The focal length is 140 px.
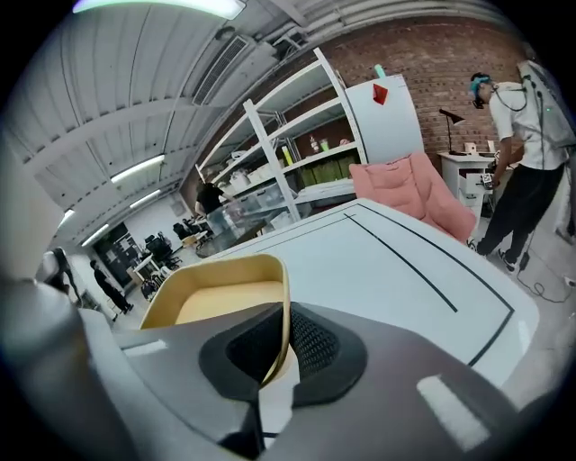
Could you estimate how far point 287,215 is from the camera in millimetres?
2079

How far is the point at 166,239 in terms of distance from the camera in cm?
372.2

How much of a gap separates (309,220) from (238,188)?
2.101 m

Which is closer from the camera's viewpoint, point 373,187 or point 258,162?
point 373,187

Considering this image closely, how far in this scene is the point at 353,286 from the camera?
0.711ft

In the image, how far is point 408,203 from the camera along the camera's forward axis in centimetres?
81.0

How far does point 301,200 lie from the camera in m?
1.727

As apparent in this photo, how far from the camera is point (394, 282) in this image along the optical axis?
18.6 centimetres

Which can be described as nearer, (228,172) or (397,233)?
(397,233)

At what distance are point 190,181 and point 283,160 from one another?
14.817ft

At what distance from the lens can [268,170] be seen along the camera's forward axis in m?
1.751

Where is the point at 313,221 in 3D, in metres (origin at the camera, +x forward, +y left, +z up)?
(0.510, -0.094, 0.046)

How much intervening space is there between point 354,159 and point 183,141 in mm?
3964

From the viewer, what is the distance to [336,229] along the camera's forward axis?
40.3 cm

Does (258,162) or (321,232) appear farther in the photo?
(258,162)

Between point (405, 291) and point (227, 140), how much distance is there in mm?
2602

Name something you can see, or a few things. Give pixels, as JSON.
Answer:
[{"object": "container", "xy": [217, 298]}]

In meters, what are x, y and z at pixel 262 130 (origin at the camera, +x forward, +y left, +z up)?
(1.416, 0.325, 1.261)
